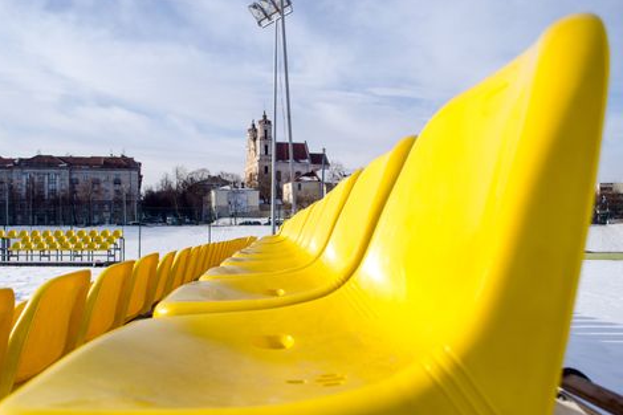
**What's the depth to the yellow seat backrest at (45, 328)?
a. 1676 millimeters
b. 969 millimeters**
a

